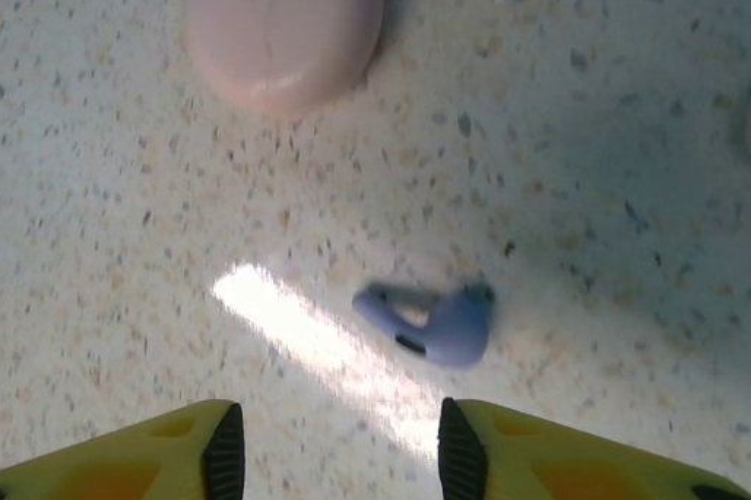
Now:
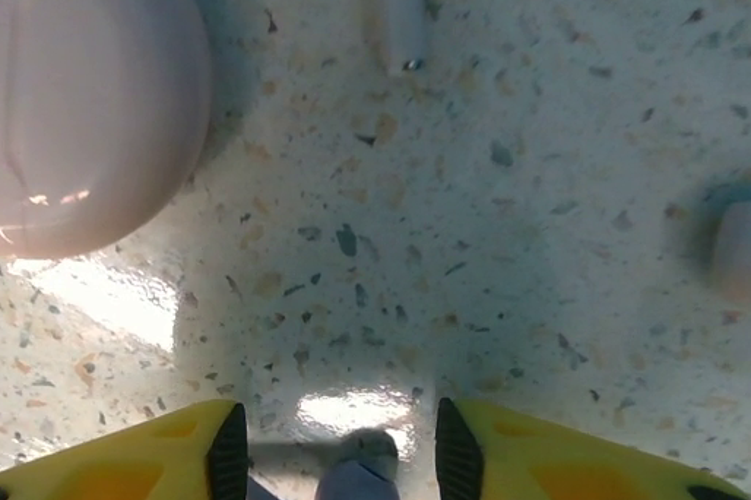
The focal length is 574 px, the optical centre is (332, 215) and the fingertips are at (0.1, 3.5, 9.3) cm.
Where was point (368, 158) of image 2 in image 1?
[482, 66]
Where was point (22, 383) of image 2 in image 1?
[245, 224]
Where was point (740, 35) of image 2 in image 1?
out of view
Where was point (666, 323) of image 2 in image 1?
[721, 197]
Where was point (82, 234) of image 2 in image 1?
[296, 103]
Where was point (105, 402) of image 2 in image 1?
[293, 241]
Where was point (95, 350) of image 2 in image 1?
[292, 201]
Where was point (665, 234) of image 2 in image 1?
[715, 120]
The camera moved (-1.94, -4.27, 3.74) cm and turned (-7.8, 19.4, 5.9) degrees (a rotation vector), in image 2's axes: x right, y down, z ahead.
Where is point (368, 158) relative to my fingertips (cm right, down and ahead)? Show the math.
Match in image 1: (482, 66)
Lens distortion: small
With the camera's turn undone = (482, 66) rotated by (7.8, -19.4, -5.9) degrees = (266, -22)
Shift in y = -22 − 158 = -180 px
Pixels from centre = -22 − 215 = -237 px
Depth = (focal length × move down − pixels from centre × move ahead) ÷ shift = (574 × (-4.27) − (-237) × 3.74) ÷ (-180) = (-2450.98 − (-886.38)) ÷ (-180) = -1564.6 ÷ (-180) = 8.7 cm
Right of the camera = (x − centre x) × depth ÷ focal length = (368 − 332) × 8.7 ÷ 574 = 0.5 cm
Down from the camera = (y − centre y) × depth ÷ focal length = (158 − 215) × 8.7 ÷ 574 = -0.9 cm
Offset = (right, down, depth) − fingertips = (0.5, -0.9, 8.7) − (0.1, 3.5, 9.3) = (0.4, -4.4, -0.6) cm
Between the fingers? no
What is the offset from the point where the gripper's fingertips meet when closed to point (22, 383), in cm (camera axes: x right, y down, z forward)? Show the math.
Match in image 1: (245, 224)
Lens distortion: small
With the camera's turn undone = (245, 224) rotated by (7.8, -19.4, -5.9) degrees = (23, 162)
Shift in y = 162 − 383 = -221 px
Pixels from centre = 162 − 215 = -53 px
Depth = (focal length × move down − pixels from centre × move ahead) ÷ shift = (574 × (-4.27) − (-53) × 3.74) ÷ (-221) = (-2450.98 − (-198.22)) ÷ (-221) = -2252.76 ÷ (-221) = 10.2 cm
Right of the camera = (x − centre x) × depth ÷ focal length = (22 − 332) × 10.2 ÷ 574 = -5.5 cm
Down from the camera = (y − centre y) × depth ÷ focal length = (383 − 215) × 10.2 ÷ 574 = 3.0 cm
Offset = (right, down, depth) − fingertips = (-5.5, 3.0, 10.2) − (0.1, 3.5, 9.3) = (-5.6, -0.5, 0.9) cm
Between the fingers? no
